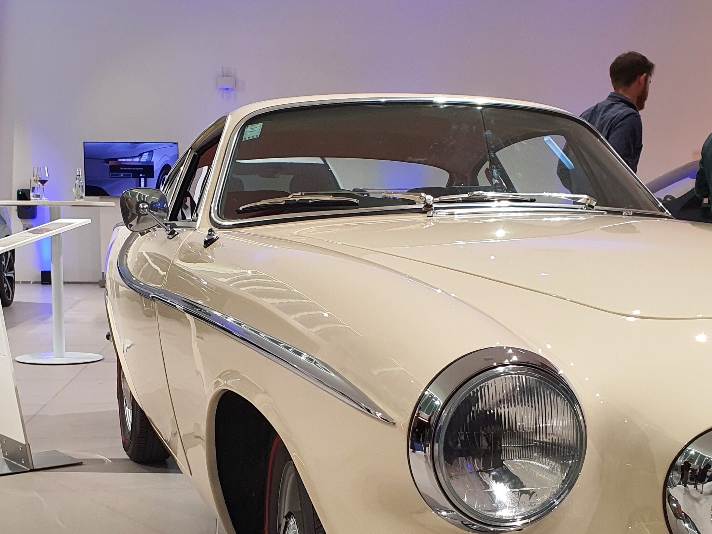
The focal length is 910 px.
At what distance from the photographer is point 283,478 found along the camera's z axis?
1.62 metres

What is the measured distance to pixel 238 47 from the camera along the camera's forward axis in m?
12.6

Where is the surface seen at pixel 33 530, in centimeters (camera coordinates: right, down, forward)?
(-105, 85, 281)

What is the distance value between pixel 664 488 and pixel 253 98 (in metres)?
11.9

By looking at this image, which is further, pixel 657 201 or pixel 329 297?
pixel 657 201

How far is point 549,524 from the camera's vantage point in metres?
1.13

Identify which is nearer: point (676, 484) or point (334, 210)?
point (676, 484)

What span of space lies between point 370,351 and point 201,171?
2.08 meters

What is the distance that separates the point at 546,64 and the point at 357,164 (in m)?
10.6

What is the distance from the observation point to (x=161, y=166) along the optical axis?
41.1 feet

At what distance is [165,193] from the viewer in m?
3.45

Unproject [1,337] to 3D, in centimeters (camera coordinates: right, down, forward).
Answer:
(-135, 26, 336)

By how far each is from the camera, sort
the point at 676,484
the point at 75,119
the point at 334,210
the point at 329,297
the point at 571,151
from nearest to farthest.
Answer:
the point at 676,484, the point at 329,297, the point at 334,210, the point at 571,151, the point at 75,119

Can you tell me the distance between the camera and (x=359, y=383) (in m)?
1.25

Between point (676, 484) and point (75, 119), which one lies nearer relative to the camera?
point (676, 484)

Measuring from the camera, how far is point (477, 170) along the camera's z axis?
262 cm

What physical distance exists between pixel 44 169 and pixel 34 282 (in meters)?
2.51

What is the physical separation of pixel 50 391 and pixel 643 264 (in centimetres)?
419

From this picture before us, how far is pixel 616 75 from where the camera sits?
4416mm

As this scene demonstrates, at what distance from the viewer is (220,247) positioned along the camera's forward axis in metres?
2.14

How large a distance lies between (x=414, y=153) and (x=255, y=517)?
116cm

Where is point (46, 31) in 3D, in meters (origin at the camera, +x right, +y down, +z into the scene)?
(-4.25, -3.20, 12.53)

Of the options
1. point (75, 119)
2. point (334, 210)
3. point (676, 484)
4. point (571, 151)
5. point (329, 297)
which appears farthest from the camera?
point (75, 119)
